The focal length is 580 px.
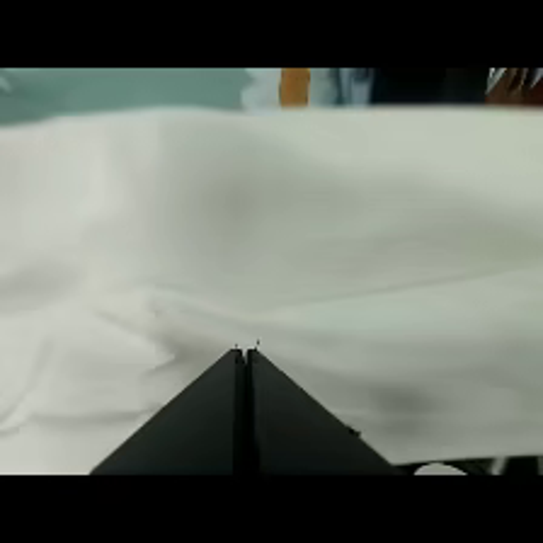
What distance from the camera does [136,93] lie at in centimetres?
26.2

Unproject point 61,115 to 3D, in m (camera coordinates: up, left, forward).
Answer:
(0.066, 0.076, 0.231)

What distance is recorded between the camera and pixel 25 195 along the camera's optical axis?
8.87 inches

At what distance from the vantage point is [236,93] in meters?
0.325

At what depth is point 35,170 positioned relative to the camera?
22.6 centimetres

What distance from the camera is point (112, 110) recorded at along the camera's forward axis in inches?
9.95

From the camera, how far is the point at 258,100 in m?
0.345

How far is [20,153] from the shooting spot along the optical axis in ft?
0.723

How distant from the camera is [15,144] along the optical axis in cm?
21.8

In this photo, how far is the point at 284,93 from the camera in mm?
366

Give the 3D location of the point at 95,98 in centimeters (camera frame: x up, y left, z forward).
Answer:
(7.7, 6.6, 24.4)

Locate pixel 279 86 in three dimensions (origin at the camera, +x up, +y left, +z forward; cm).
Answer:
(12.1, -1.7, 36.1)
